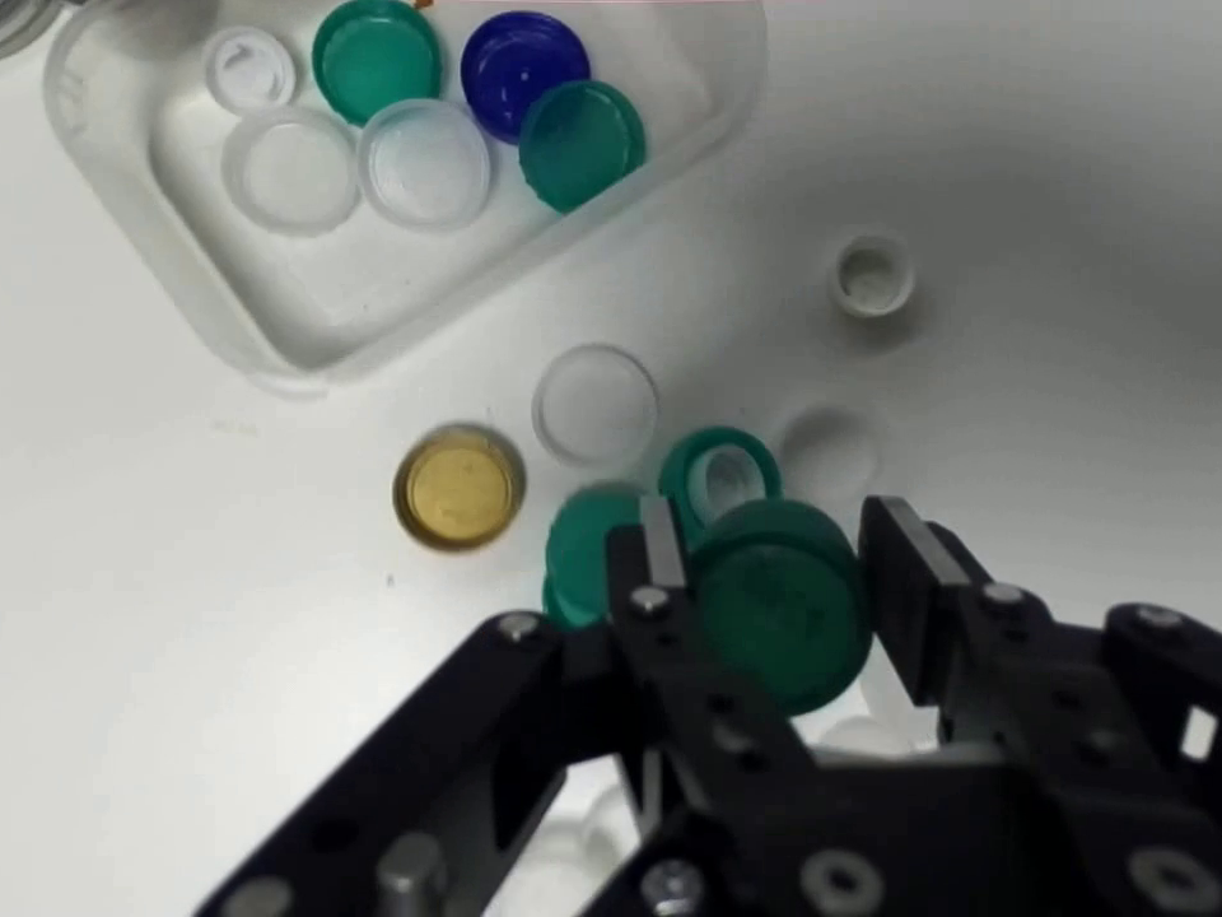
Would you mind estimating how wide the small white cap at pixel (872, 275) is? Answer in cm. It measures about 2.8 centimetres.
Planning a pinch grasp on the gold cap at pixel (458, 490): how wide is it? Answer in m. Maybe 0.042 metres.
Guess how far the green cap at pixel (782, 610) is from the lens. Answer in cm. I'd say 15.6 centimetres.
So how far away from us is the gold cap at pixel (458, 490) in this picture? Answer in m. 0.283 metres, roughly.
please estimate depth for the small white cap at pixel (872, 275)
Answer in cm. 30.0 centimetres or so.
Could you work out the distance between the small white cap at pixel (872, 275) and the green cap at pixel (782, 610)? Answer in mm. Looks like 179 millimetres.
